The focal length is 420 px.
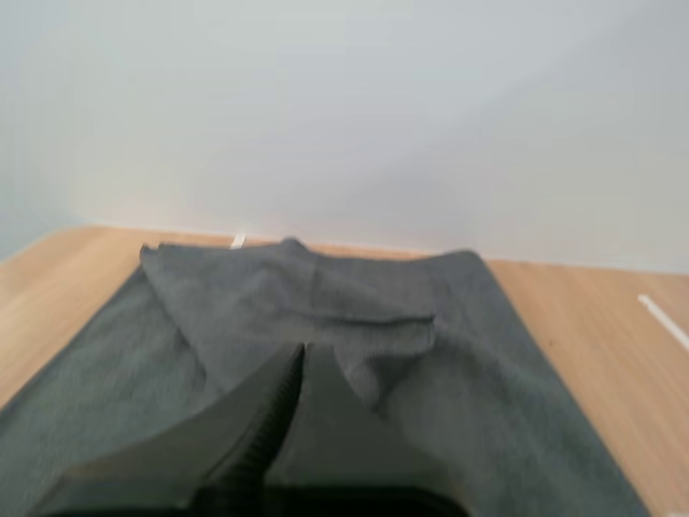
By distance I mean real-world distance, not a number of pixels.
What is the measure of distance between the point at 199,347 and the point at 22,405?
10.8 cm

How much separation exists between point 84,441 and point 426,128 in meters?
0.38

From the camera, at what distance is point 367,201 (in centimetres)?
47.3

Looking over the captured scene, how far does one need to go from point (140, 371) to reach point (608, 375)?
13.50 inches

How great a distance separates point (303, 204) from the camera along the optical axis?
1.570 ft

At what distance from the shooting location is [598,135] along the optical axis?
41.9 centimetres

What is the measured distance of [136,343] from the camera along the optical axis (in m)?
0.31

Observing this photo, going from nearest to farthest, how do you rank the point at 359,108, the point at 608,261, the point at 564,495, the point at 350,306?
the point at 564,495 → the point at 350,306 → the point at 359,108 → the point at 608,261

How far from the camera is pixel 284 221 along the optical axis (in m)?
0.49

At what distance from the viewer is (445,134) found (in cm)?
42.7

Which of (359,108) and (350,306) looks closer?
(350,306)

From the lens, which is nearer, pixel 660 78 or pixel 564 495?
pixel 564 495

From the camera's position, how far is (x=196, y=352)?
30.4 cm

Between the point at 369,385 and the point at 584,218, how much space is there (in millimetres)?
335

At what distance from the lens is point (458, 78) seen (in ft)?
1.30

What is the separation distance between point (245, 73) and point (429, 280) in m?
0.27

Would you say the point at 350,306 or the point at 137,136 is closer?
the point at 350,306

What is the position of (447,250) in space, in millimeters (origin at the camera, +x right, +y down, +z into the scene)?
(113, -9, 499)

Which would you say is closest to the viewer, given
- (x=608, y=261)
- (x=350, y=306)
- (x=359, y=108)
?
(x=350, y=306)

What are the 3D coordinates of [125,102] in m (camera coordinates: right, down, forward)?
(-0.233, -0.159, 0.427)

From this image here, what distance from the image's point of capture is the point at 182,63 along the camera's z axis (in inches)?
15.89

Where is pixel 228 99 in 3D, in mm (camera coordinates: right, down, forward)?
(-124, -159, 420)

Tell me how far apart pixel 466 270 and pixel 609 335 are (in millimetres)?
136
